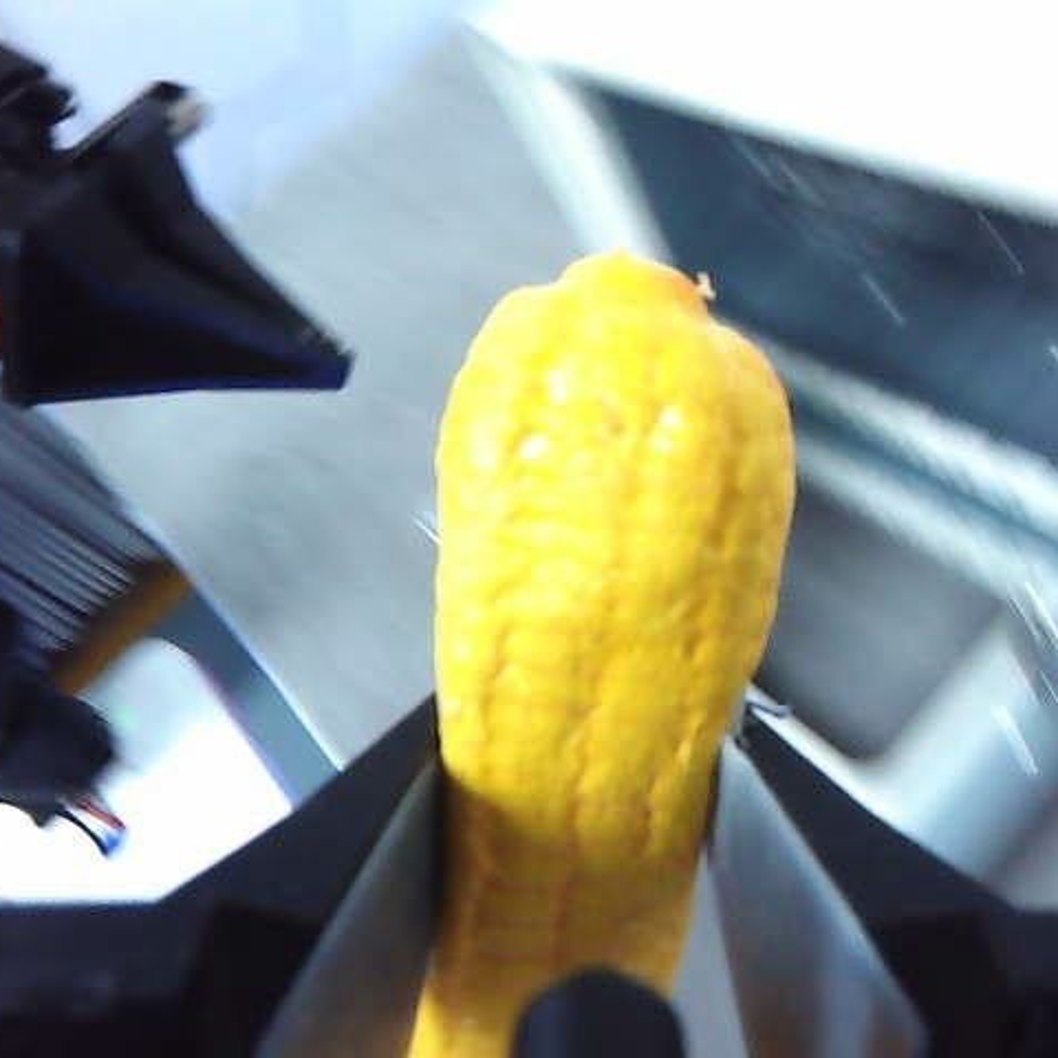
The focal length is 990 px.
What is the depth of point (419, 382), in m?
0.65
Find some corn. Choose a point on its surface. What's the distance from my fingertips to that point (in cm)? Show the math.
Where the fingertips would meet: at (583, 717), depth: about 13.4 cm
Corn: at (607, 640), depth: about 9.8 cm
Ahead = object depth - fingertip depth = 9.8 - 13.4 = -3.6 cm
Right of the fingertips: about 0.2 cm
Down from the fingertips: about -1.5 cm
Total distance = sqrt(ahead^2 + right^2 + down^2) = sqrt((-3.6)^2 + 0.2^2 + (-1.5)^2) = 3.9 cm
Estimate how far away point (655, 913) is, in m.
0.11
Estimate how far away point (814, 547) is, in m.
0.47
